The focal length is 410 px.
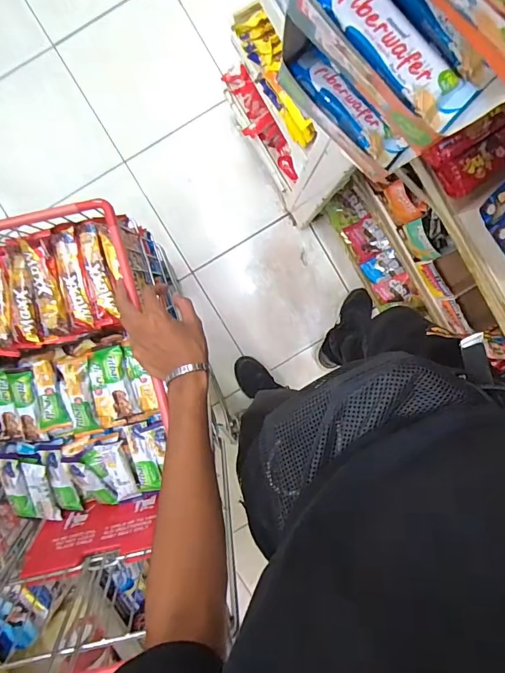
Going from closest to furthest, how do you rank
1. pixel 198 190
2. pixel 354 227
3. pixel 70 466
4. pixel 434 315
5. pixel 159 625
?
pixel 159 625
pixel 70 466
pixel 434 315
pixel 354 227
pixel 198 190

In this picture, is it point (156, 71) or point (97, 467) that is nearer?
point (97, 467)

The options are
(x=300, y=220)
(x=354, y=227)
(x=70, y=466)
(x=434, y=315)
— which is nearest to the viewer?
(x=70, y=466)

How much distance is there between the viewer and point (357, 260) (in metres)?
1.157

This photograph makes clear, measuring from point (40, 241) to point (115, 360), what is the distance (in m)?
0.214

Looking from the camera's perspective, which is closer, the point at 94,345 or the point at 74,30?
the point at 94,345

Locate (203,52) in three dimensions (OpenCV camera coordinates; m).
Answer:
(-0.159, -0.926, 1.347)

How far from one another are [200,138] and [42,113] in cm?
49.2

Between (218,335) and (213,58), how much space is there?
86.0cm

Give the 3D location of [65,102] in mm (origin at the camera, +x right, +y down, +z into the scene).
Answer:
(-580, -726, 1283)

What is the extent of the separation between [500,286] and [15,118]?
144.1 centimetres

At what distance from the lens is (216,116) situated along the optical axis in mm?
1357

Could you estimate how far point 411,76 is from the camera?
29.1 centimetres

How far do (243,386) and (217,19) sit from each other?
113.5cm

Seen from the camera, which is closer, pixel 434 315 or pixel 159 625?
pixel 159 625

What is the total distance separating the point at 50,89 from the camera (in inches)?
50.51

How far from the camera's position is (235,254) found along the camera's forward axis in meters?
1.298

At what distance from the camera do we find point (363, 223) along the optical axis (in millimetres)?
1103

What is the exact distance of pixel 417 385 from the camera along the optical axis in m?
0.354

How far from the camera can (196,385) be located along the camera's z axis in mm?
491

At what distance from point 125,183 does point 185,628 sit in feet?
3.987

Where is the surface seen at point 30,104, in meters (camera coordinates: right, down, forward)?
(-0.697, -0.727, 1.296)

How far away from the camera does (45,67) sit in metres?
1.264
